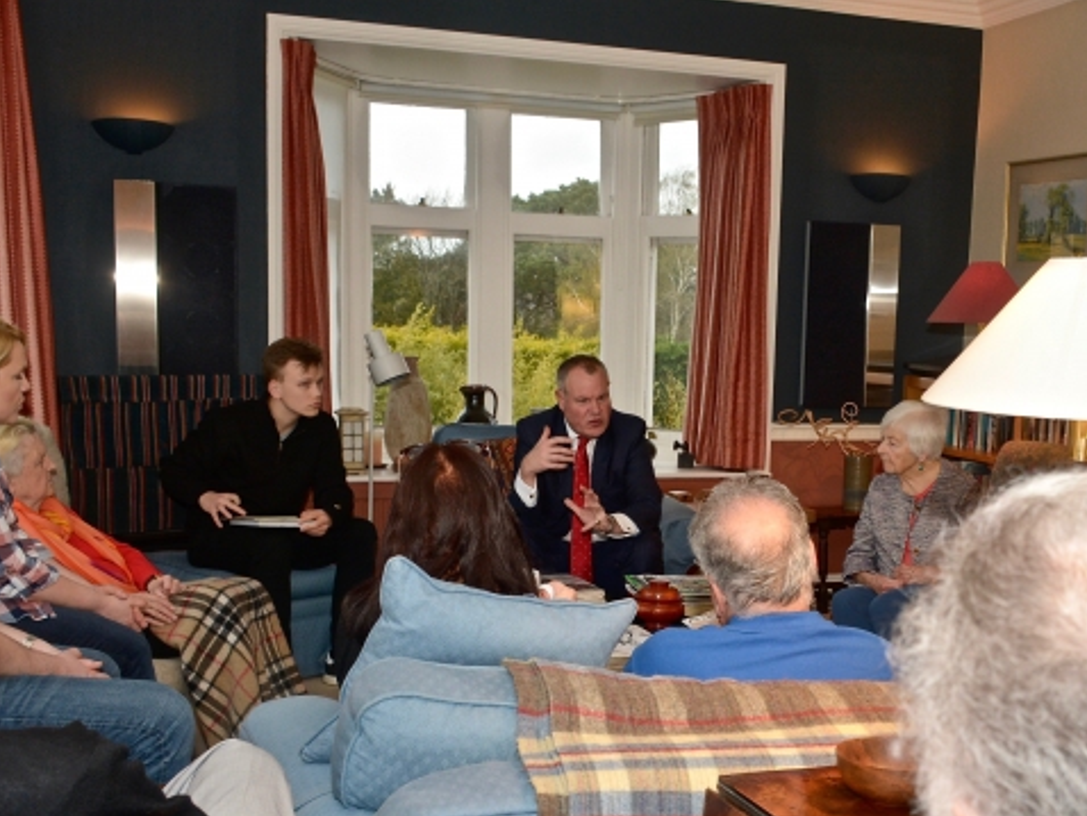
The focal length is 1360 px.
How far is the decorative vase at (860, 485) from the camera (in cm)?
637.1
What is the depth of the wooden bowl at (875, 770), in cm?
166.1
